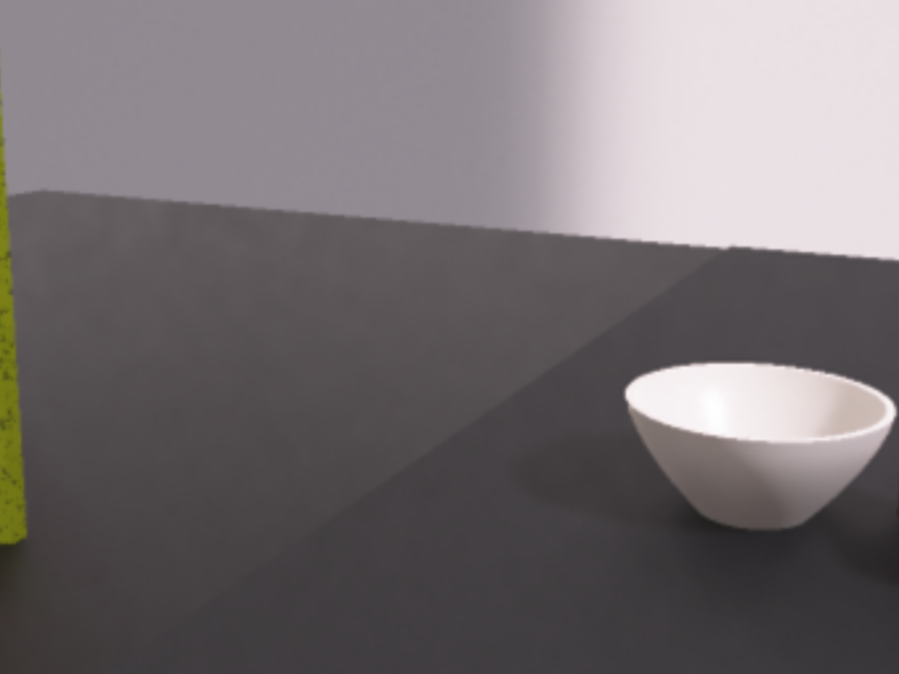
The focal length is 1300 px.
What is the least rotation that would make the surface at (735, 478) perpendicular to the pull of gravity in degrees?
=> 58
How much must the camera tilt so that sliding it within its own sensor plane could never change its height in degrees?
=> 76
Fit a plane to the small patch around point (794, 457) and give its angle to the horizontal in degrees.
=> 69
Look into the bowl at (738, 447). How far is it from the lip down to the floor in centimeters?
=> 4.4
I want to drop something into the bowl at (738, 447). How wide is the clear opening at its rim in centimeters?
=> 11.5
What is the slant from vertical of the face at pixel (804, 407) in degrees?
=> 28
